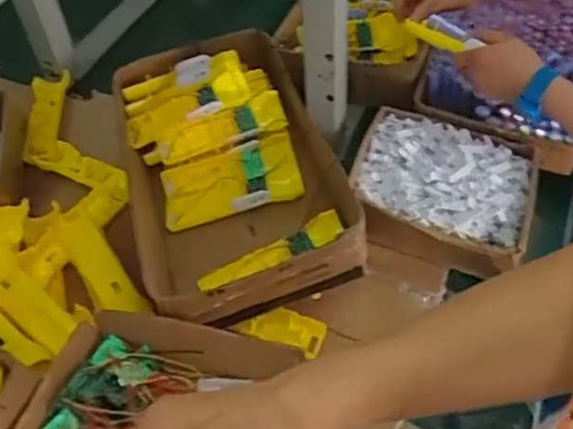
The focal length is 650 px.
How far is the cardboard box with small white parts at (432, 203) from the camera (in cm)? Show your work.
Endpoints: (352, 165), (532, 222)
Real span ~ 23.0 cm
Span in the image = sqrt((532 - 352)**2 + (222 - 165)**2) = 189 px
Distance = focal length * real span / span in the image = 650 * 23.0 / 189 = 79.1 cm
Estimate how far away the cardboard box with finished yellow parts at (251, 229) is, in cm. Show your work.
Endpoints: (193, 43), (270, 306)
Real span ~ 33.1 cm
Span in the image = sqrt((270 - 193)**2 + (306 - 43)**2) = 274 px
Distance = focal length * real span / span in the image = 650 * 33.1 / 274 = 78.5 cm
